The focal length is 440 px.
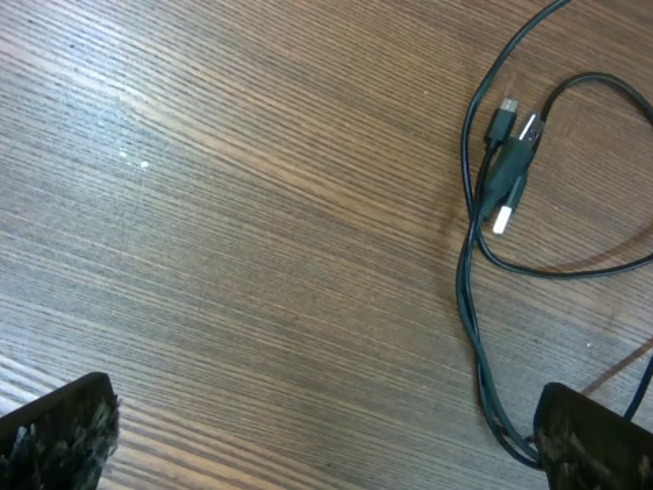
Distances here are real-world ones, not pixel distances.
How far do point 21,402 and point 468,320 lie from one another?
0.217m

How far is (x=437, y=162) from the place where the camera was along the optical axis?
0.705 feet

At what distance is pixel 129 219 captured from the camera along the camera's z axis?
0.204 m

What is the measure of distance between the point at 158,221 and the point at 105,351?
66mm

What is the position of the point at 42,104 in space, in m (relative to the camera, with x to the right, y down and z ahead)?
(-0.127, -0.063, 0.197)

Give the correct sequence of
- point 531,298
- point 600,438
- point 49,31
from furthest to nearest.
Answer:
point 531,298
point 49,31
point 600,438

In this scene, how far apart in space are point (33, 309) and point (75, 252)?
0.033 metres

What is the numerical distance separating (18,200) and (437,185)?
19.4cm

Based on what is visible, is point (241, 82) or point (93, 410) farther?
point (241, 82)

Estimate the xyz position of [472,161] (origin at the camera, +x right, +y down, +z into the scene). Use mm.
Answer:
(72, -41, 217)

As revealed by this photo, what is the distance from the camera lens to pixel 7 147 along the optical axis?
0.197 meters

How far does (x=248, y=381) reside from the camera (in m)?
0.214

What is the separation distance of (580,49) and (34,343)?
0.981 feet

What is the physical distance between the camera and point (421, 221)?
0.216 m

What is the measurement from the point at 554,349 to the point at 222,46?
8.75 inches

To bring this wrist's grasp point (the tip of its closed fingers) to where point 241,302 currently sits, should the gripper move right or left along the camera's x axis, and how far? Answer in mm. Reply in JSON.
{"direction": "left", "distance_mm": 41}

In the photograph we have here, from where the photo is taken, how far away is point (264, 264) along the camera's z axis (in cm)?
21.1

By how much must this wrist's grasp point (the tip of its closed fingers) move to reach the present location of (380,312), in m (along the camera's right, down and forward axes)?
(0.026, -0.001, 0.122)

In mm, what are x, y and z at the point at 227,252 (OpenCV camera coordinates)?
(-46, 4, 209)

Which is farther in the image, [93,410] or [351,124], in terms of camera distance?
[351,124]

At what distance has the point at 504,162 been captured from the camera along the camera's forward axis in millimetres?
206

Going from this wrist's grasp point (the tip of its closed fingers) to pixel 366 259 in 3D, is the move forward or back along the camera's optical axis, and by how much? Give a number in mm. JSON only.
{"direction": "forward", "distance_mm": 120}

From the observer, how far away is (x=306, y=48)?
20.6 cm

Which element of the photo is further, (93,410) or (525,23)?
(525,23)

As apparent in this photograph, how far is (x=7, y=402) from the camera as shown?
0.204m

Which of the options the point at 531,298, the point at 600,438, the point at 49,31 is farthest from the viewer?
the point at 531,298

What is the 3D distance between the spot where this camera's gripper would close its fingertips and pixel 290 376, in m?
0.125
